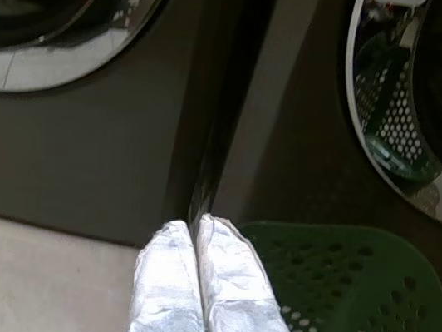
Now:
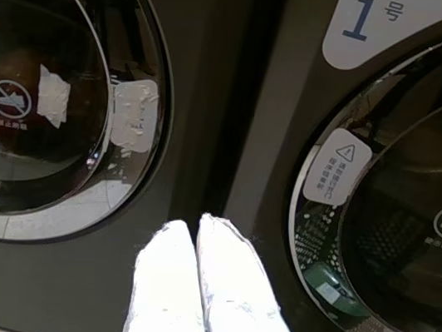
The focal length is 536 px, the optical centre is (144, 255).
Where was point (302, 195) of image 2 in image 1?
[370, 0]
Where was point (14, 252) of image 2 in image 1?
[9, 111]
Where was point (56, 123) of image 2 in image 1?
out of view
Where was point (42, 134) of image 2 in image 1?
out of view
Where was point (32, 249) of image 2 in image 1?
[31, 105]
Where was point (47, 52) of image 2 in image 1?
out of view
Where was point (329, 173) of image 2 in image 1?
out of view
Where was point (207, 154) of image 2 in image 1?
out of view
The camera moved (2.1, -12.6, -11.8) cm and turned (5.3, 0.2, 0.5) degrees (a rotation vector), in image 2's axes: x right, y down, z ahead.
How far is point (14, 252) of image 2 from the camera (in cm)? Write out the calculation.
In image 1: (9, 111)
Lens distortion: small
Without the rotation = (9, 111) rotated by (-5.3, -0.2, -0.5) degrees = (9, 164)
Parallax in y = 164 - 252 = -88 px
Pixels from centre = 164 - 255 = -91 px
Depth = (focal length * move down - pixels from centre * move ahead) / parallax = (536 * (-12.6) - (-91) * (-11.8)) / (-88) = (-6753.6 - 1073.8) / (-88) = -7827.4 / (-88) = 88.9 cm
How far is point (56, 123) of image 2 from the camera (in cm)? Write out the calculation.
In image 1: out of view, so can't triangulate
Estimated depth ~ 69.4 cm
